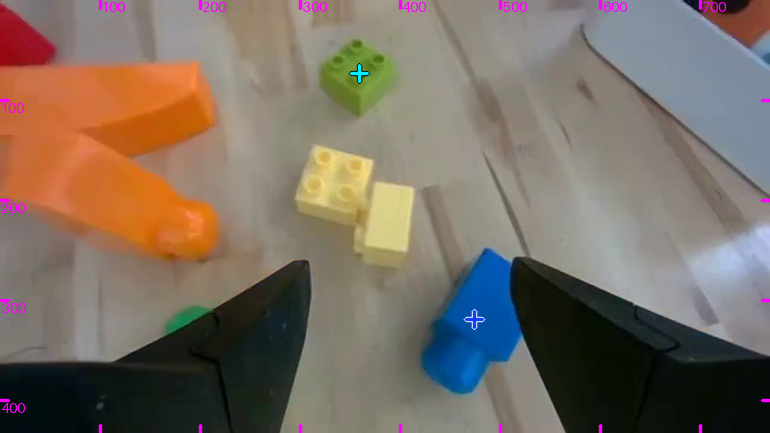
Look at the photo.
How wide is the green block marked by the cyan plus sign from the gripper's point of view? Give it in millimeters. 37
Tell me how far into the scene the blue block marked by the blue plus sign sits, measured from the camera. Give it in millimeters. 162
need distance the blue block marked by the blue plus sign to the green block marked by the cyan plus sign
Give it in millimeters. 144
